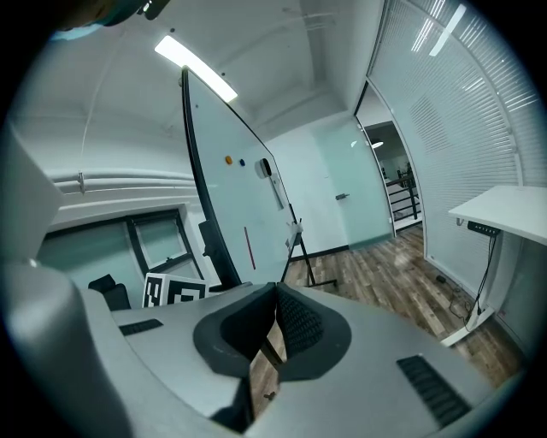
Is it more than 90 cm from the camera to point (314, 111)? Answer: yep
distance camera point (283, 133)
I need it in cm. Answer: 227.0
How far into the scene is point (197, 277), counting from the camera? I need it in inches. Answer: 85.3
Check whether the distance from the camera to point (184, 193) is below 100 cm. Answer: nope
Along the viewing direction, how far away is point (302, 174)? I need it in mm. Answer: 2286
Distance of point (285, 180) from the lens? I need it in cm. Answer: 241.0
